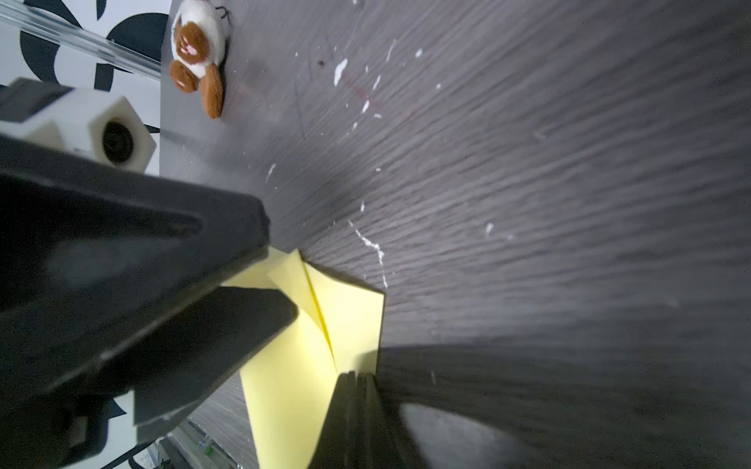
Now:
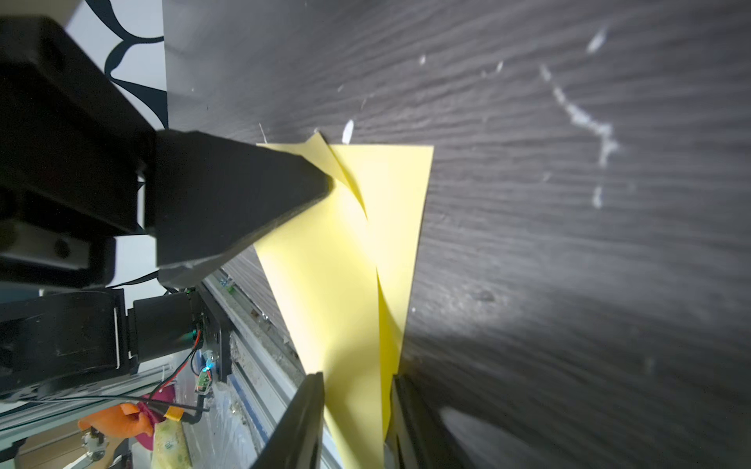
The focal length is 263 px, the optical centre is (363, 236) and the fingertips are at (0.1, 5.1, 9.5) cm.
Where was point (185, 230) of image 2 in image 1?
[163, 381]
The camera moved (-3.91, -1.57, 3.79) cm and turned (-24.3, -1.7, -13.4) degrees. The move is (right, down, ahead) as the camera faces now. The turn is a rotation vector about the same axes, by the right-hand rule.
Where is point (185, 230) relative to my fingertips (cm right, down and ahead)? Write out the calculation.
Match in image 1: (163, 381)
Lens distortion: small, but non-square pixels can throw off triangulation
Estimated depth ≈ 10.5 cm
Right of the camera = (x − centre x) × depth / focal length = (185 − 363) × 10.5 / 263 = -7.1 cm
Down from the camera = (y − centre y) × depth / focal length = (230 − 236) × 10.5 / 263 = -0.2 cm
From the fingertips = (right, down, depth) − fingertips = (-7.1, -0.2, 10.5) − (0.1, 5.1, 9.5) = (-7.2, -5.3, 1.0) cm
Between the fingers? no
